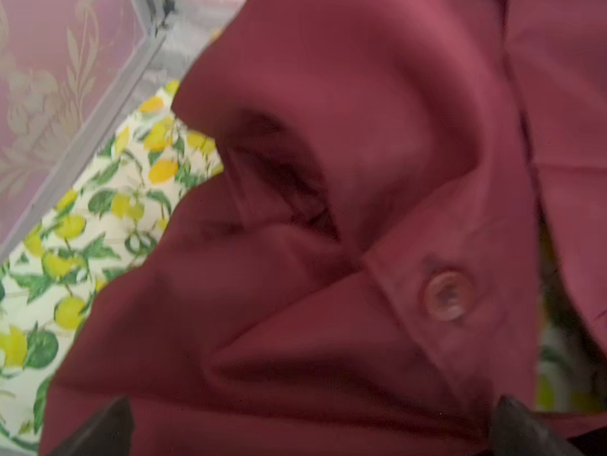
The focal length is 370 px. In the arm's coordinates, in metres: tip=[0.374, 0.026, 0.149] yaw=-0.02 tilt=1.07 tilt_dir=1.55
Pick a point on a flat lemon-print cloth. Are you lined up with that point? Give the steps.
Flat lemon-print cloth: at (59, 282)
Spot straight below the gripper: (305, 451)
Offset right in the picture ~ -0.147 m
Offset up in the picture ~ 0.081 m
Picture right, in the arm's axes = (cos(yaw), sin(yaw)) = (cos(-0.02), sin(-0.02)) = (1.000, -0.020)
Picture up, in the arm's axes = (-sin(yaw), cos(yaw)) = (0.020, 1.000)
Move = offset right * picture right + offset up * picture up = -0.147 * (1.000, -0.020) + 0.081 * (0.020, 1.000) = (-0.145, 0.084) m
Target = tip + move = (0.374, 0.026) + (-0.145, 0.084) = (0.229, 0.110) m
Length of the move = sqrt((-0.145)**2 + 0.084**2) = 0.168 m
Lined up (within 0.02 m)? 0.168 >= 0.02, so no
